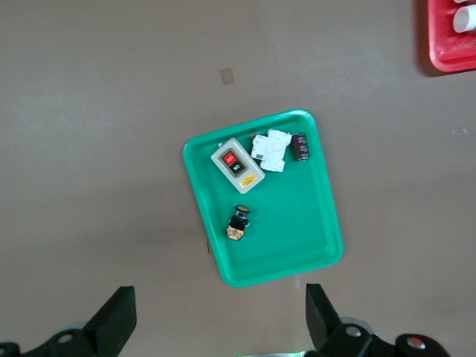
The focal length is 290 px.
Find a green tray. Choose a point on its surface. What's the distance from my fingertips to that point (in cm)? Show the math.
Where the fingertips would meet: pixel (222, 290), depth ≈ 16.4 cm
Green tray: pixel (291, 237), depth ≈ 62.4 cm
Forward = object depth − fingertip depth = 62.4 − 16.4 = 46.0 cm
Right of the fingertips ≈ 12.2 cm
Down from the fingertips ≈ 5.9 cm
Total distance = √(forward² + right² + down²) = √(46.0² + 12.2² + 5.9²) = 48.0 cm
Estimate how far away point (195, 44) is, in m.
0.553
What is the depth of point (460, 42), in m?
0.541
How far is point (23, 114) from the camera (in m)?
0.586
